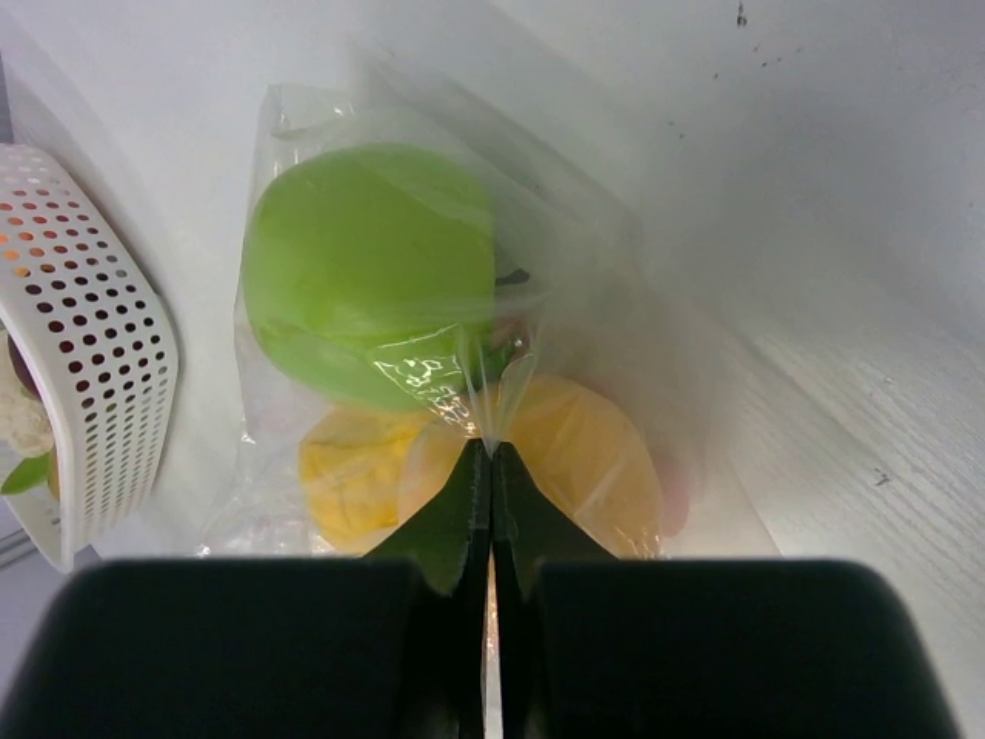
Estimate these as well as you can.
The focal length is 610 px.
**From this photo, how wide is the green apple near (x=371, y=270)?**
~70 mm

